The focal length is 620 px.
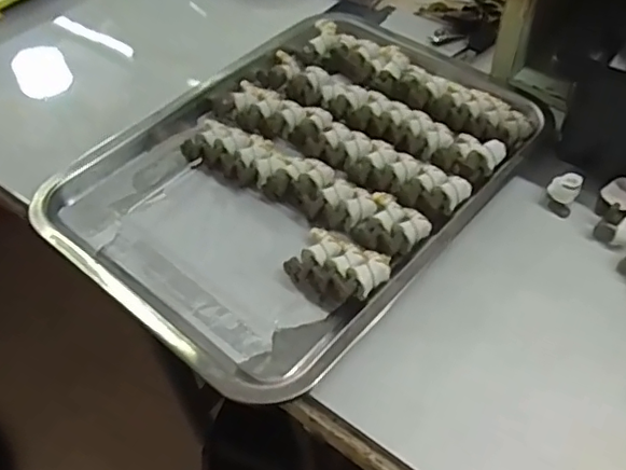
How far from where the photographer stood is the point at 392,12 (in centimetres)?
65.6

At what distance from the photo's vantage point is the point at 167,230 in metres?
0.458

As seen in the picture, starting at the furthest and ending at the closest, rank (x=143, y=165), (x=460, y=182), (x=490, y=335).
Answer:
(x=143, y=165), (x=460, y=182), (x=490, y=335)

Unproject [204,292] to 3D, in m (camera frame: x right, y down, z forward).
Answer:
(-0.072, 0.039, 0.417)

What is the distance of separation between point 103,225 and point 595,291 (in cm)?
35.3

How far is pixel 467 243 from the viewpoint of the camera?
44.3 cm

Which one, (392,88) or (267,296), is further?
(392,88)

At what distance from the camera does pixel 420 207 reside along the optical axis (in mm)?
442

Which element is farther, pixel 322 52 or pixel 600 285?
pixel 322 52

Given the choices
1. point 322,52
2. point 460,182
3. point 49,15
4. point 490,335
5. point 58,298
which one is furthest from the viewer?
point 58,298

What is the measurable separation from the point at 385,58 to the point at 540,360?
0.297 m

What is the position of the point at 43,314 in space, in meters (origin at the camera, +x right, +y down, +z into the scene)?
(-0.699, 0.207, 1.639)

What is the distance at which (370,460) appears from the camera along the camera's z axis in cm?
34.9

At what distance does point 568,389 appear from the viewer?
1.207 ft

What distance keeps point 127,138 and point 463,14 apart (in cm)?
35.8

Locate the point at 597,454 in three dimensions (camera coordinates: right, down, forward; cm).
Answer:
(16.1, 12.4, 34.0)

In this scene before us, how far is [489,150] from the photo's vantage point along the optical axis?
471mm

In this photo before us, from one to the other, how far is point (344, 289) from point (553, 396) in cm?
14.2

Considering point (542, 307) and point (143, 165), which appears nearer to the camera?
point (542, 307)

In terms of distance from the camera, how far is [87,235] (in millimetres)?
458

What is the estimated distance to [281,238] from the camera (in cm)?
45.4

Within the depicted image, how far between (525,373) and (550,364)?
0.017 metres

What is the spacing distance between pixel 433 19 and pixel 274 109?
8.85 inches
